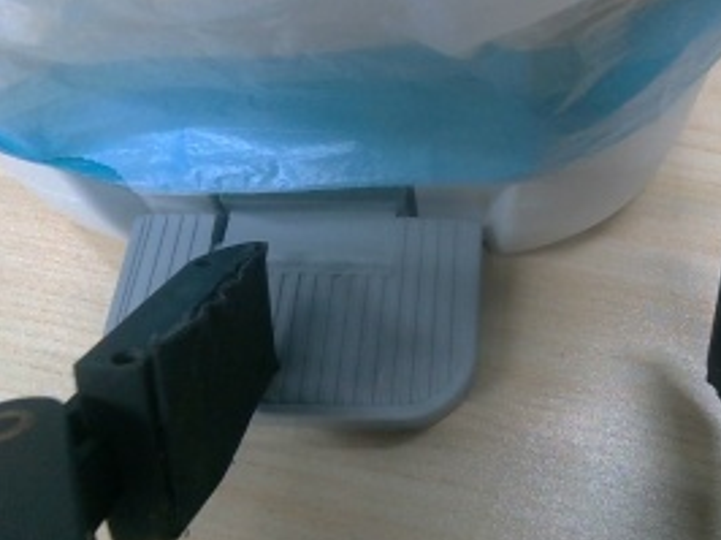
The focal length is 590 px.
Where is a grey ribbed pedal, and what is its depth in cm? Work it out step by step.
Position in the image: (372, 275)
Opposite edges: (287, 414), (300, 213)
Apparent span = √((300 − 287)² + (414 − 213)²) = 201 px
True span ≈ 3.4 cm
Depth = focal length × true span / apparent span = 590 × 3.4 / 201 = 10.0 cm
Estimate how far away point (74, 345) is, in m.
0.120
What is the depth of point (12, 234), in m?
0.136
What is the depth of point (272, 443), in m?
0.107
